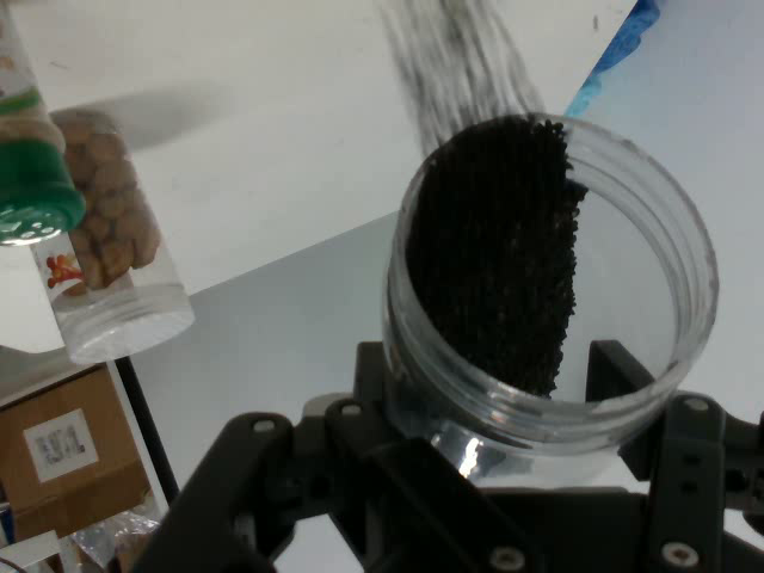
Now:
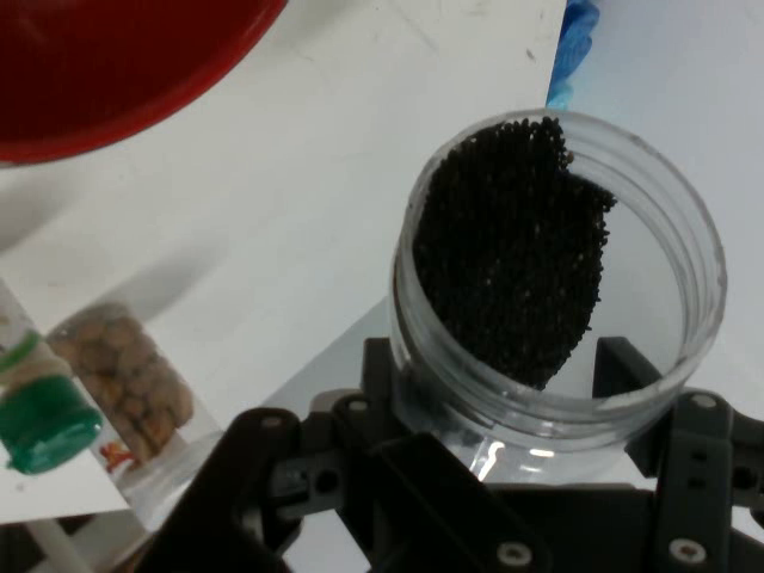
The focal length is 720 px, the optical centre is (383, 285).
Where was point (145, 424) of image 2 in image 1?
[104, 250]
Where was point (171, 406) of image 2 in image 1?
[136, 241]
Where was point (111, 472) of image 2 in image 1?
[52, 287]
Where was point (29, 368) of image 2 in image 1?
[22, 124]
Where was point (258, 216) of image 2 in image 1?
[282, 81]
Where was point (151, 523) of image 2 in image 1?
[80, 352]
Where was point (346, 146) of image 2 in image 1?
[395, 41]
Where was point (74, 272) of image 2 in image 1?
[80, 60]
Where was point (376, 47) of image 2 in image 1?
out of view
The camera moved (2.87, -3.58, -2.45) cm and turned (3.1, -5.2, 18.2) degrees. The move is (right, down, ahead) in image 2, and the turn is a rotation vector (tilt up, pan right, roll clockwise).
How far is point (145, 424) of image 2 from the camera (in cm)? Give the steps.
Same point in image 1: (104, 250)
Lens distortion: small
Corrected for the turn = (104, 250) rotated by (-3.1, 5.2, -18.2) degrees = (184, 365)
Shift in y = 365 - 424 = -59 px
Pixels from centre = 365 - 285 = 80 px
Depth = (focal length * move down - pixels from centre * move ahead) / shift = (720 * (-3.58) - 80 * (-2.45)) / (-59) = (-2577.6 - (-196)) / (-59) = -2381.6 / (-59) = 40.4 cm
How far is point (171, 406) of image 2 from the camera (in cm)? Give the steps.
Same point in image 1: (136, 241)
Lens distortion: small
Corrected for the turn = (136, 241) rotated by (-3.1, 5.2, -18.2) degrees = (211, 347)
Shift in y = 347 - 406 = -59 px
Pixels from centre = 347 - 285 = 62 px
Depth = (focal length * move down - pixels from centre * move ahead) / shift = (720 * (-3.58) - 62 * (-2.45)) / (-59) = (-2577.6 - (-151.9)) / (-59) = -2425.7 / (-59) = 41.1 cm
